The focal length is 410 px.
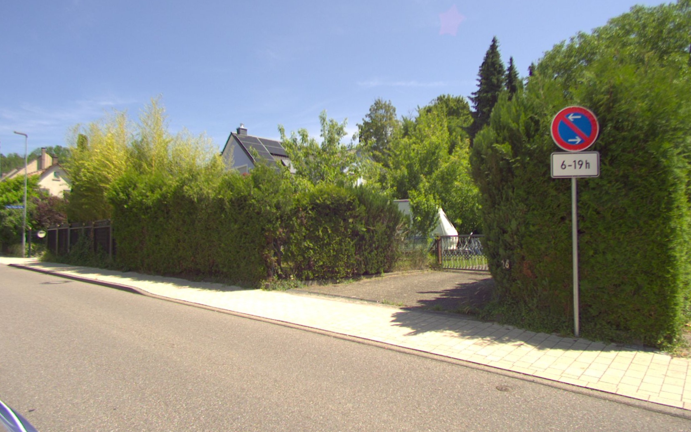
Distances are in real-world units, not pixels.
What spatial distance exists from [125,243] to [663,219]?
1584 centimetres

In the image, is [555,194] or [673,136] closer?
[673,136]

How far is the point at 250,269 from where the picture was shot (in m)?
10.3

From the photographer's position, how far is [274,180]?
10359mm

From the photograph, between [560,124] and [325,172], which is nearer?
[560,124]

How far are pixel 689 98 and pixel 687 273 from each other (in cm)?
203

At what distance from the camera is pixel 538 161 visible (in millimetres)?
5822

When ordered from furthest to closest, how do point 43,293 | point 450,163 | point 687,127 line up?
point 450,163
point 43,293
point 687,127

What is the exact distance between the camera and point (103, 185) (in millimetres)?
17829

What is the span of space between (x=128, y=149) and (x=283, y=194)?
10.2m

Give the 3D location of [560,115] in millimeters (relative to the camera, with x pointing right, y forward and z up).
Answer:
(2865, 5483, 1295)

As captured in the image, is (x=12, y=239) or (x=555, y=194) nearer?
(x=555, y=194)

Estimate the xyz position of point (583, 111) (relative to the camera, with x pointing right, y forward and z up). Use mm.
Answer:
(3152, 5460, 1348)

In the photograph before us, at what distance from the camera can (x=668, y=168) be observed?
4.88m

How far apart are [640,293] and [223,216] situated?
915 cm

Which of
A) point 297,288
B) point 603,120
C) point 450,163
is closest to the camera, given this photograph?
point 603,120

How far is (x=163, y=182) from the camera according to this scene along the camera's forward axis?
14187 millimetres

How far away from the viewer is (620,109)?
17.7 feet

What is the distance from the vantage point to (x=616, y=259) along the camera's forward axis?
16.9 ft

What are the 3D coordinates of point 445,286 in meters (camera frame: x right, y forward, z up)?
(2.26, 9.25, -1.56)

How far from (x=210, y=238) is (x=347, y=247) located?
12.8ft

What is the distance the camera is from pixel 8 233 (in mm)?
29254

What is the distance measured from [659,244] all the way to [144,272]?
47.5ft
